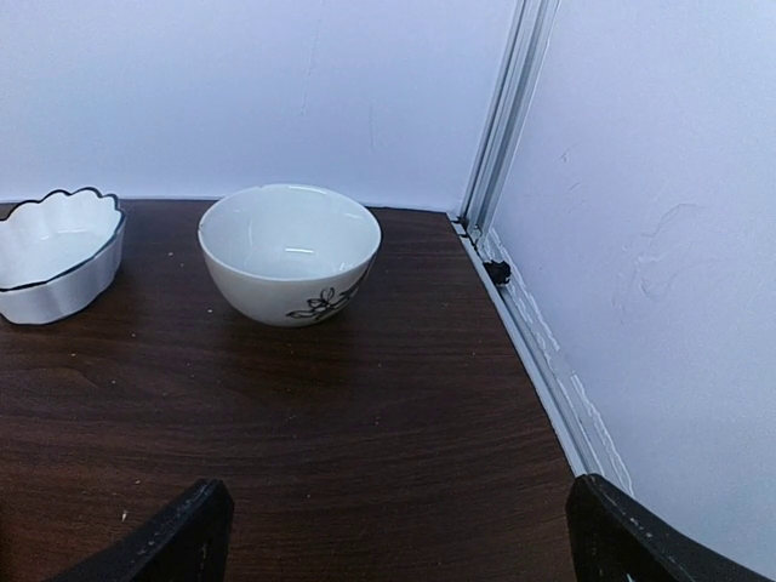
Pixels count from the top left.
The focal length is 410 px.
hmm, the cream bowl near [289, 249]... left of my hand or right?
left
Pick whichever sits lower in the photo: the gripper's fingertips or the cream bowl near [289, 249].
the gripper's fingertips
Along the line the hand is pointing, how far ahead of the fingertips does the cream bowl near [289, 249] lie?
9in
